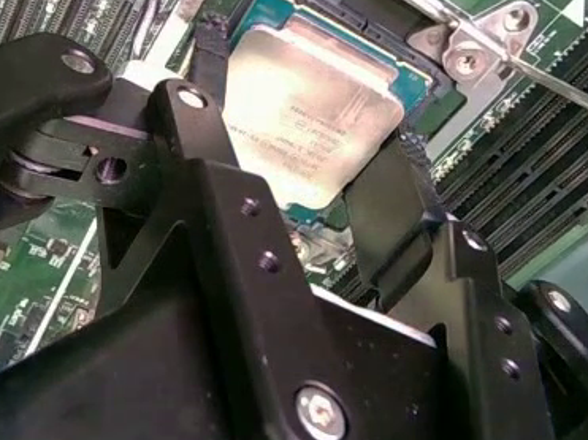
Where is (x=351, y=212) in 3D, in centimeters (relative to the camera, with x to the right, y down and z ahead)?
(1.4, -0.2, 15.6)

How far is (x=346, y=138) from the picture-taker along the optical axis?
0.15 metres

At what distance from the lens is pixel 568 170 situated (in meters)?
0.17

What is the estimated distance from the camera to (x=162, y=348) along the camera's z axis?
69mm

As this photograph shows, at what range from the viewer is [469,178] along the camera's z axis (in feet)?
0.55

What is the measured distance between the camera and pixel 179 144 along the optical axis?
0.10 metres

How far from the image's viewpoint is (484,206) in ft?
0.57

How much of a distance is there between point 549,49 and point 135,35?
95mm

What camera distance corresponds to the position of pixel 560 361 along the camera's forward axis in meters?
0.11

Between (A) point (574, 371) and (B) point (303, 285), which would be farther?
(A) point (574, 371)

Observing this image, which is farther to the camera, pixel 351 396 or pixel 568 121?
pixel 568 121

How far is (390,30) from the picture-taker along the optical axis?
0.14m

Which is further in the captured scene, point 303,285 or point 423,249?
point 423,249

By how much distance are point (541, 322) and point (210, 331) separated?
0.07 meters

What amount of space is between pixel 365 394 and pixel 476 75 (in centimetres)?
8.8

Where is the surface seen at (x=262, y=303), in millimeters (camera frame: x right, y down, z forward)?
(-4, 9, 72)

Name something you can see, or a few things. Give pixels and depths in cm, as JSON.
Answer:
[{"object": "cpu", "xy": [301, 86], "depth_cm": 14.0}]

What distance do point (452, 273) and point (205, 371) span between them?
56mm
